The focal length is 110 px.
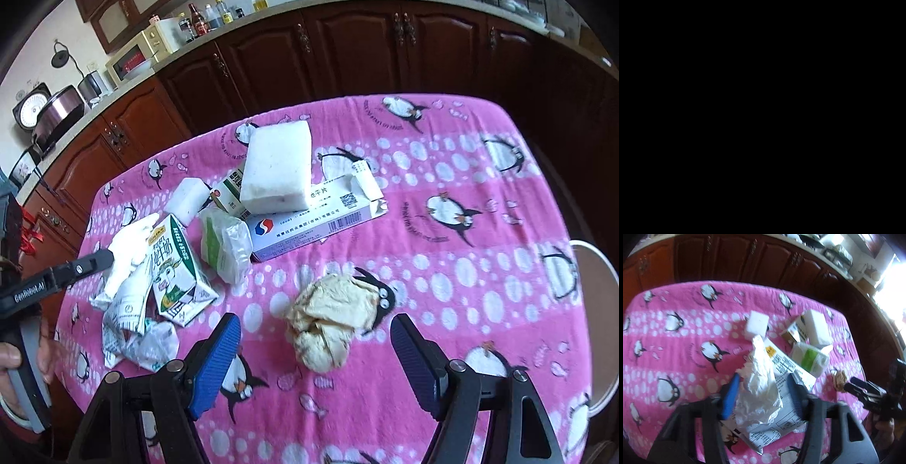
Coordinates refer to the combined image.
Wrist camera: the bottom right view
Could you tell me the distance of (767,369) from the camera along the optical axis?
0.400 feet

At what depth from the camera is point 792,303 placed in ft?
0.896

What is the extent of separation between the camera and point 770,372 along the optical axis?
4.82 inches

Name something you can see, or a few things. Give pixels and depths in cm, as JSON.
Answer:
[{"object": "white tissue", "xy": [760, 384], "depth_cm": 11.0}]

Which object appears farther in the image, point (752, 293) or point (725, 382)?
point (752, 293)

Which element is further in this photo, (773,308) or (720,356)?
(773,308)

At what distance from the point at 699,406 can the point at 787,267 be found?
1208 mm

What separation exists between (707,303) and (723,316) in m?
0.051

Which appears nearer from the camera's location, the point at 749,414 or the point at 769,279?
the point at 749,414

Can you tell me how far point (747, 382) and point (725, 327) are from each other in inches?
5.71

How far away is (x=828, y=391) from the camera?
21.2cm

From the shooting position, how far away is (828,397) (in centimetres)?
20.4

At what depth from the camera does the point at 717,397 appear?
0.073m

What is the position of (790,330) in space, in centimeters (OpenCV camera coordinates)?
(5.8, -4.0, 22.1)

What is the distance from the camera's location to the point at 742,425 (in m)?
0.102

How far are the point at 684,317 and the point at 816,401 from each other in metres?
0.270

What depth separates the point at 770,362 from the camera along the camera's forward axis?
13.2cm

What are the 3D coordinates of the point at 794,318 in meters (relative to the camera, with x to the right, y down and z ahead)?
(0.087, -0.085, 0.284)
